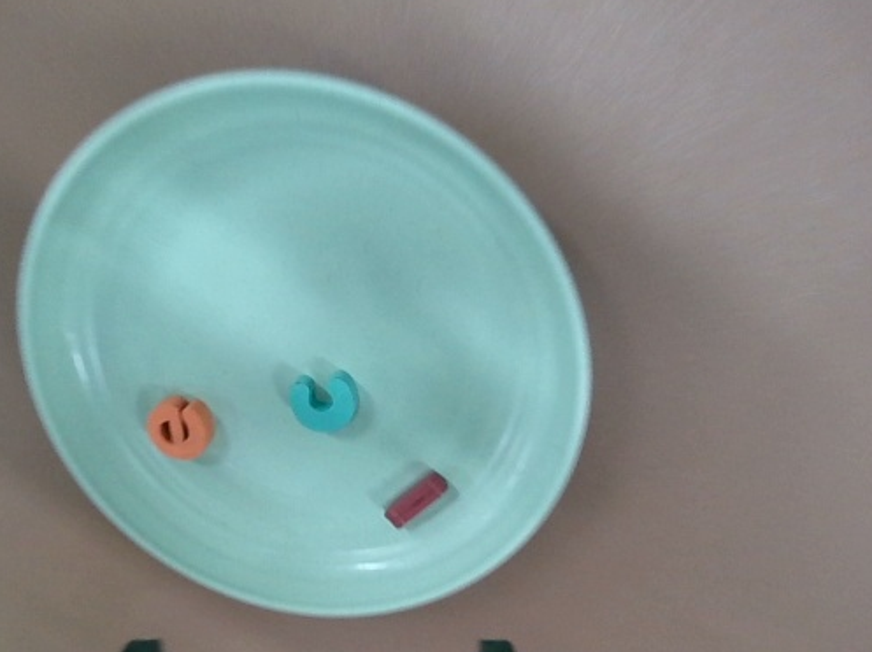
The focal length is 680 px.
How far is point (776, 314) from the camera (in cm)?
21.7
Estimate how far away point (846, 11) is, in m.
0.180
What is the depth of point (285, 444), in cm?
26.6
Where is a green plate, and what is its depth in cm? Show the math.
Location: (499, 262)
Edge pixels: (37, 211), (569, 476)
Span in the image = √((569 - 37)² + (476 - 211)²) = 594 px
Real span ≈ 19.4 cm
Depth = focal length × real span / span in the image = 680 × 19.4 / 594 = 22.2 cm
